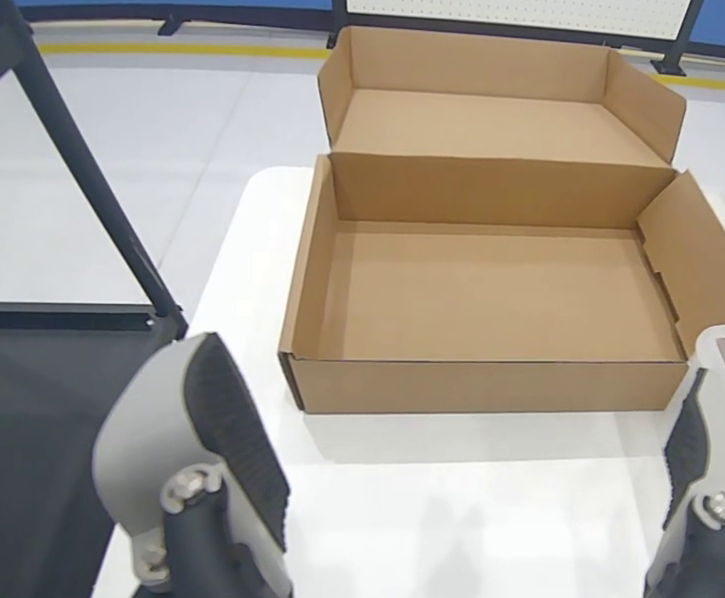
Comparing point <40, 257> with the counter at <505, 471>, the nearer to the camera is the counter at <505, 471>.
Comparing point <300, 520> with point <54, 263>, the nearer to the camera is point <300, 520>.
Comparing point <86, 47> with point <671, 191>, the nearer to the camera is point <671, 191>.
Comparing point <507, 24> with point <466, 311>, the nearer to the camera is point <466, 311>.
